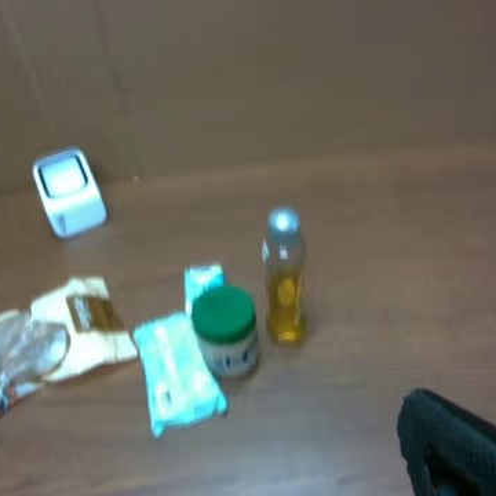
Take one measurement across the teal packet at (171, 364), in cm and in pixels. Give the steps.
True size ≈ 12.5 cm
Edge pixels: (155, 319), (192, 424)
Apparent size = √((192 - 155)² + (424 - 319)²) = 111 px
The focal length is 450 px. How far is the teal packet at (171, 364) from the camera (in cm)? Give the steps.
Depth = focal length · true size / apparent size = 450 · 12.5 / 111 = 50.7 cm
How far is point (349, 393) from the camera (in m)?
0.456
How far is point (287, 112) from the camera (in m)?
0.731
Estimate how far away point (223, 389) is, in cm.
48.5
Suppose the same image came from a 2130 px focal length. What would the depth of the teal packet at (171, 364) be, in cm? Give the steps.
Depth = focal length · true size / apparent size = 2130 · 12.5 / 111 = 239.9 cm
